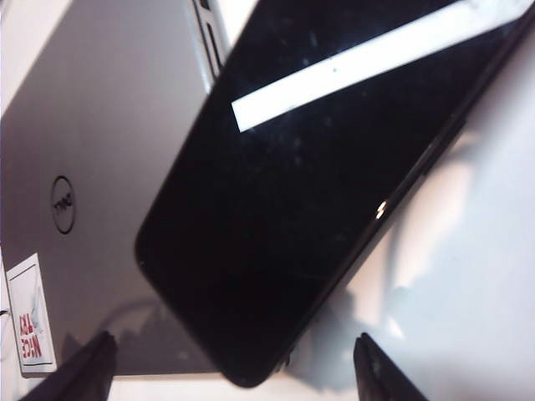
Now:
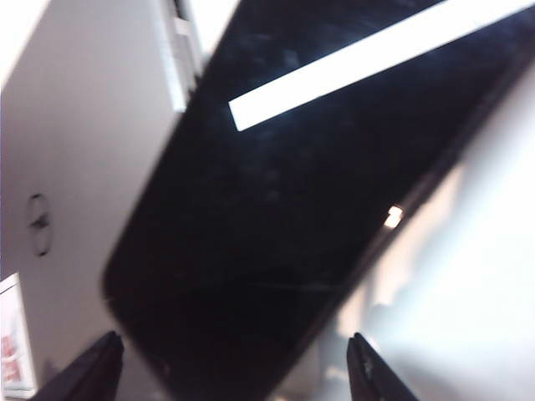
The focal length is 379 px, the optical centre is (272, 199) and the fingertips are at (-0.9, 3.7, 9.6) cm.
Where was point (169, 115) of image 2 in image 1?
[201, 96]
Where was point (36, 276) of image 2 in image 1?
[58, 254]
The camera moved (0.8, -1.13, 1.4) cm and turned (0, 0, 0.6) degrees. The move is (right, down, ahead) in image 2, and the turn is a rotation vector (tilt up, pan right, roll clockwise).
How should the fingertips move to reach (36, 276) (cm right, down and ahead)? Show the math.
In image 1: (58, 254)
Lens distortion: small
Corrected for the turn = (58, 254) rotated by (0, 0, -0.6) degrees = (59, 256)
Shift in x = 59 - 36 = 23 px
Pixels from centre = 59 - 272 = -213 px
Depth = (focal length * move right - pixels from centre * move ahead) / shift = (379 * 0.8 - (-213) * 1.4) / 23 = (303.2 - (-298.2)) / 23 = 601.4 / 23 = 26.1 cm
Right of the camera: about -16.1 cm
Down from the camera: about 5.3 cm
From the fingertips = (right, down, depth) - fingertips = (-16.1, 5.3, 26.1) - (-0.9, 3.7, 9.6) = (-15.2, 1.6, 16.5) cm
Between the fingers? no
